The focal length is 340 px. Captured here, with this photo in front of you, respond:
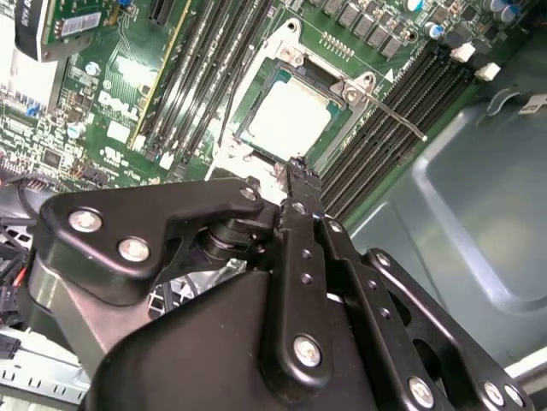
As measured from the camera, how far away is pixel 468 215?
18.1 cm

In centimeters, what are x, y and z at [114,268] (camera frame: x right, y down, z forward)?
(-3.0, 1.2, 6.4)

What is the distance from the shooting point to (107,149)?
23.8cm

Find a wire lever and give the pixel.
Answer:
(397,117)

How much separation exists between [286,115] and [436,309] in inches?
5.75

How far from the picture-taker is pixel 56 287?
67 mm

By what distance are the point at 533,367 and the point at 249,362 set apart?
11.3 cm

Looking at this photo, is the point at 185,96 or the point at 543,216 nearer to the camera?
the point at 543,216

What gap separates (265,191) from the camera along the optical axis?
24.3cm

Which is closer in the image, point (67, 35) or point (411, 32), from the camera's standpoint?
point (67, 35)

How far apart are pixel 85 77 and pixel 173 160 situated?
0.241 feet

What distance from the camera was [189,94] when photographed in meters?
0.21

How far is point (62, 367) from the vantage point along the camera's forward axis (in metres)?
0.25

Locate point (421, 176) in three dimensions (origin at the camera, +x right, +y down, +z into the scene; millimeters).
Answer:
(102, -18, 229)

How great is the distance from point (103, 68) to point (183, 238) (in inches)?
6.46

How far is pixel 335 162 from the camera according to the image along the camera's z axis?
0.783 feet

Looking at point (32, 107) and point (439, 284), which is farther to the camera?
point (32, 107)

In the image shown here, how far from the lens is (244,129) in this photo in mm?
223
